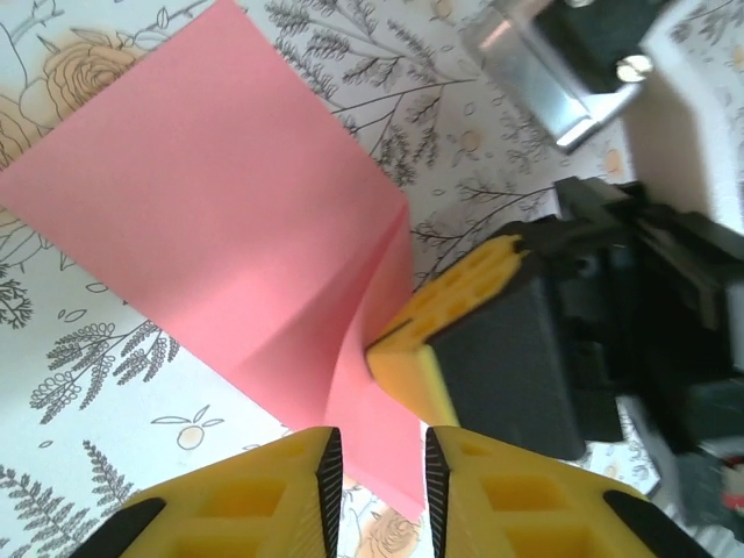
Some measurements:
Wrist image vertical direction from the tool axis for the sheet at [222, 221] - Up.
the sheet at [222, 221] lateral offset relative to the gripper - Left 5.4 centimetres.
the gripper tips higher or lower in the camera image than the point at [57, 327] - Lower.
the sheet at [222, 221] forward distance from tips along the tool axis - 7.7 centimetres.
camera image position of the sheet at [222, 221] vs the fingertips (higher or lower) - Higher.
